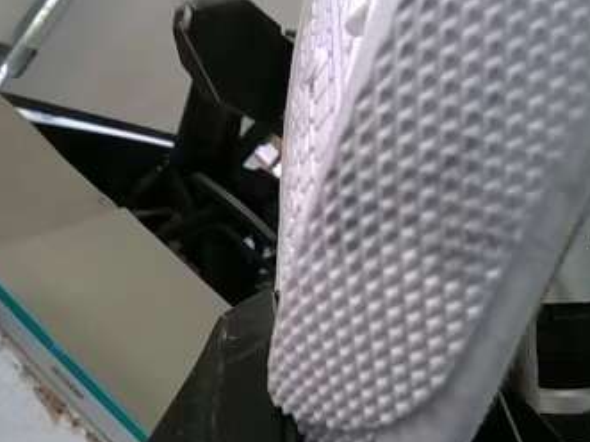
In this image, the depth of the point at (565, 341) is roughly 0.316 m.
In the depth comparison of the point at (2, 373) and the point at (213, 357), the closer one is the point at (213, 357).
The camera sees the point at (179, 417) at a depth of 0.064 m.
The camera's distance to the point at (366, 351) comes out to 0.057 m.
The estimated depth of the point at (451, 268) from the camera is 0.055 m.
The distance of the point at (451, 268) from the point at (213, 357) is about 0.028 m.
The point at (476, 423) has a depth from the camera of 0.058 m.
